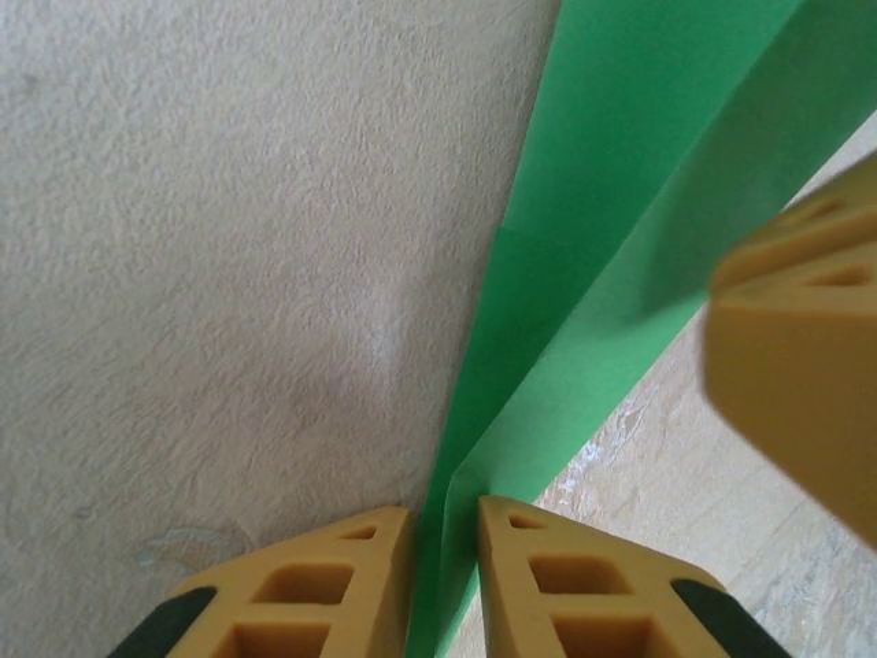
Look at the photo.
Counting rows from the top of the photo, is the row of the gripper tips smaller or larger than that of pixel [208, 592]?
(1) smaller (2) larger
(1) smaller
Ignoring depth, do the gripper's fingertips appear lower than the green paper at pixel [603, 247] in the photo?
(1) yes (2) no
(1) yes
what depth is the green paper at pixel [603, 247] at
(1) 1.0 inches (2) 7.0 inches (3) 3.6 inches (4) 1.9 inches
(3) 3.6 inches
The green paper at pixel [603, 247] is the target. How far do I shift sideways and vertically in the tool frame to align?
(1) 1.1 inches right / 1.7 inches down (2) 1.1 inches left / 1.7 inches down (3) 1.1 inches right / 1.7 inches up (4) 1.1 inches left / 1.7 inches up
(3) 1.1 inches right / 1.7 inches up
